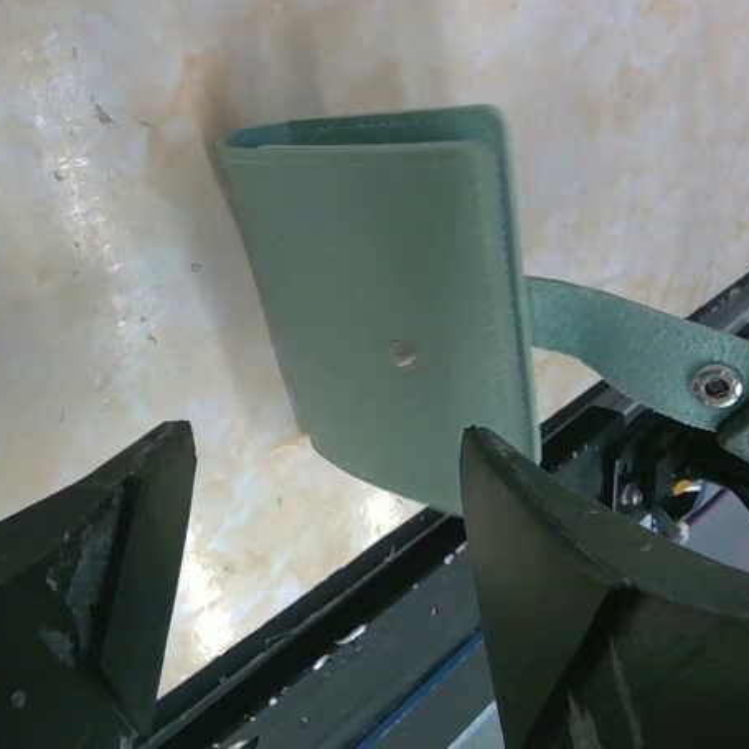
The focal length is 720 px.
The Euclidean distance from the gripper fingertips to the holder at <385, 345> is 4.4 centimeters.
